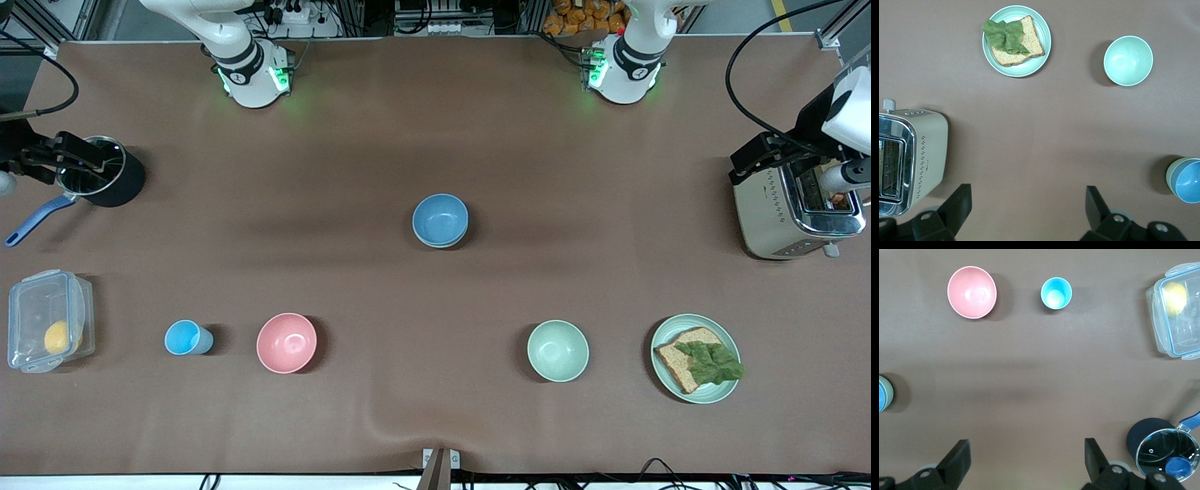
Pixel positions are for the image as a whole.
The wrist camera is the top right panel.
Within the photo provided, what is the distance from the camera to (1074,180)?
63.9 cm

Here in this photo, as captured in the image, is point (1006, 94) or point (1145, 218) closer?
point (1006, 94)

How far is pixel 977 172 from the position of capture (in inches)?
25.27

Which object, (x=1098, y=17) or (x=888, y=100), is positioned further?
(x=1098, y=17)

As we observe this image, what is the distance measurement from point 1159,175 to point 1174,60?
36.5 centimetres

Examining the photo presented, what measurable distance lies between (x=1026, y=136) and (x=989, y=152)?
0.135 meters

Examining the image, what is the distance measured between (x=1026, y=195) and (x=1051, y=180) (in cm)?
10.1

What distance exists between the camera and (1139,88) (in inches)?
23.51

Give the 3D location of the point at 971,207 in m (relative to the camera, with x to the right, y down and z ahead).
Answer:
(-0.054, 0.066, 0.150)

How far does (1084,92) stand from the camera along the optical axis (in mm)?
602

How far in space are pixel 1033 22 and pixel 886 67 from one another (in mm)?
476

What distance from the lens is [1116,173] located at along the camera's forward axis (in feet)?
2.078

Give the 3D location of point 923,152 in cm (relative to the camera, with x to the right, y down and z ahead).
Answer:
(-29.6, 7.3, 48.5)

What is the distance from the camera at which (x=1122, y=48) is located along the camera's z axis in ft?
1.845

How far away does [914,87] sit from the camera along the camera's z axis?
1.992ft

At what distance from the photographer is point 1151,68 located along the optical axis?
23.16 inches

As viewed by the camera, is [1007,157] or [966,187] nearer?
[966,187]

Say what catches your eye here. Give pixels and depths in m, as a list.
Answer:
- green bowl [1170,175]: 0.587 m
